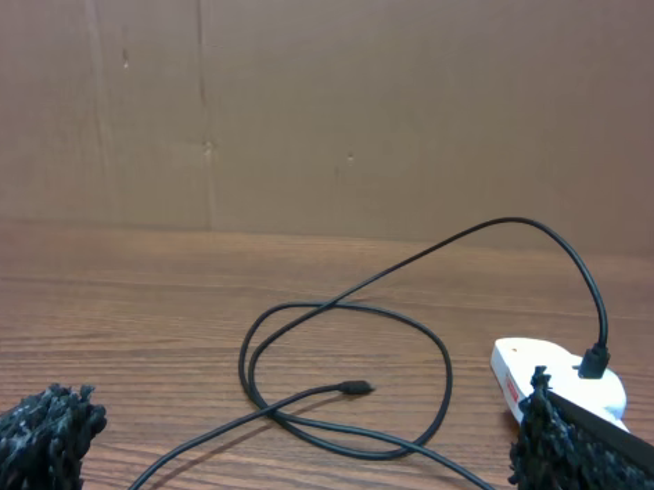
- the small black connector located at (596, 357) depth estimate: 290 mm
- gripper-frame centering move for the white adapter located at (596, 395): right 184 mm, then down 134 mm
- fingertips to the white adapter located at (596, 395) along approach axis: 150 mm
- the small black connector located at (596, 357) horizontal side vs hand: right
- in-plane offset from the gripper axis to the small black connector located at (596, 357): right 186 mm, then down 115 mm
